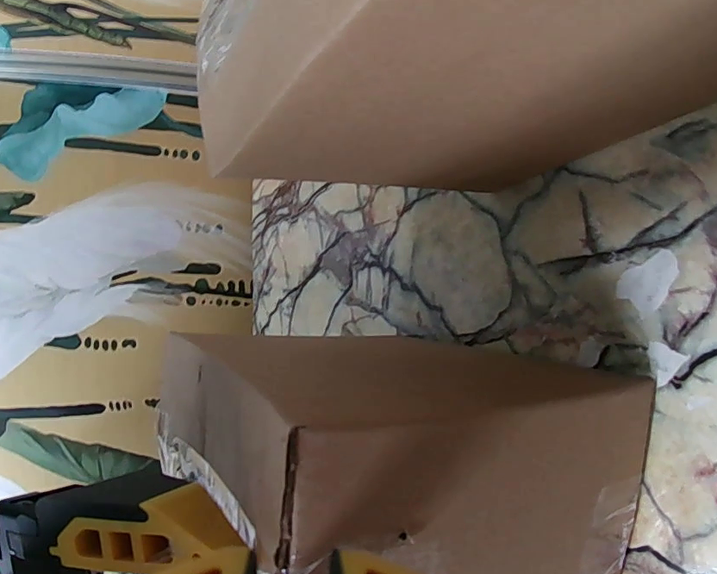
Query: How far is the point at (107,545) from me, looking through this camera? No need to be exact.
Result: 6 inches
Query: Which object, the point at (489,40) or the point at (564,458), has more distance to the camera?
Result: the point at (564,458)
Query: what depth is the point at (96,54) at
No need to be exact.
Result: 29 inches
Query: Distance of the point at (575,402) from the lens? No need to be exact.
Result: 8 inches
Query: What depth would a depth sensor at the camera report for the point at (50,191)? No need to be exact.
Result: 28 inches
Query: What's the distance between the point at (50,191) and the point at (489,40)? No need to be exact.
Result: 29 inches
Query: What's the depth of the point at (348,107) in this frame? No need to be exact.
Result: 7 inches
